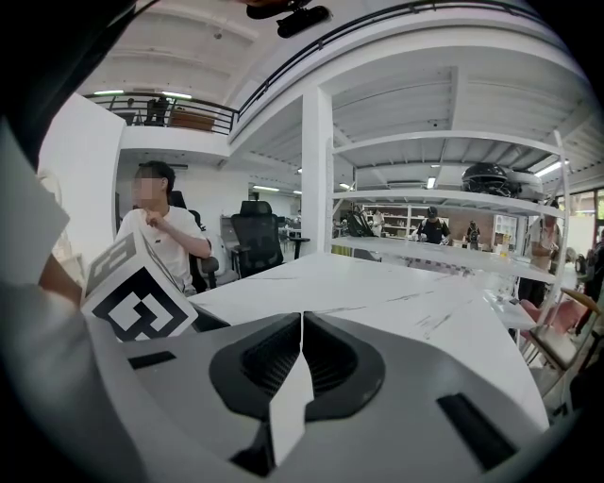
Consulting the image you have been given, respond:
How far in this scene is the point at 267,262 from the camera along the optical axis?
1435mm

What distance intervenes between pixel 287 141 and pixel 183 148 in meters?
2.10

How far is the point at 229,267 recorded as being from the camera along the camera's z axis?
51.51 inches

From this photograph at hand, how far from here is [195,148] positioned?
2.17 m

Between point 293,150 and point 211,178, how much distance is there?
245.7 centimetres

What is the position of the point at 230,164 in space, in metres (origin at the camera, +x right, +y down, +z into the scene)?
(-1.943, -2.120, 3.336)

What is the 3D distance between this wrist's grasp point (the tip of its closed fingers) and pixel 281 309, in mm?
199

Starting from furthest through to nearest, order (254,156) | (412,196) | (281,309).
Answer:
(254,156)
(412,196)
(281,309)

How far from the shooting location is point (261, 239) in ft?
4.60

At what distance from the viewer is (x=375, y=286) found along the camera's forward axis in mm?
375

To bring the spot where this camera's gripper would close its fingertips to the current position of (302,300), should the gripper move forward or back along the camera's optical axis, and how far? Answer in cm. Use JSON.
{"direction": "forward", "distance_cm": 21.1}

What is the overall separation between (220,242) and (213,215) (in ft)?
10.61

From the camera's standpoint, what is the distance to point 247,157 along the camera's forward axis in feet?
9.49

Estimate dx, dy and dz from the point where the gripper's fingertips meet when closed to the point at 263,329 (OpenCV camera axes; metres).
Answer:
(-0.017, -0.001, -0.030)

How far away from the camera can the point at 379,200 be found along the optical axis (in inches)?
53.36

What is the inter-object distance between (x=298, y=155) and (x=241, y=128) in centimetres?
155.1

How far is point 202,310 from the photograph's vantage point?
0.566ft

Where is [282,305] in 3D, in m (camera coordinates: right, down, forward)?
(-0.044, 0.137, 0.298)

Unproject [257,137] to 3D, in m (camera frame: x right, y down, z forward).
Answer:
(-0.762, -1.771, 2.010)

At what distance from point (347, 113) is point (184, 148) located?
3.02 meters

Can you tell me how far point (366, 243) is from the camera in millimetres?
1145

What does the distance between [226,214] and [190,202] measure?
111.1 cm

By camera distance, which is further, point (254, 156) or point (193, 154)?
point (254, 156)

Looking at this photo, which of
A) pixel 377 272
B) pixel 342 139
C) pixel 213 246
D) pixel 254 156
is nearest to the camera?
pixel 377 272

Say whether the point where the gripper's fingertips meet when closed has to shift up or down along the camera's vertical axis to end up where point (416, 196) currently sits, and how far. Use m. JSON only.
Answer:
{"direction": "up", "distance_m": 0.353}

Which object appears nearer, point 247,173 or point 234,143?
point 234,143

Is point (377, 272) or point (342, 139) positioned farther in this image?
point (342, 139)
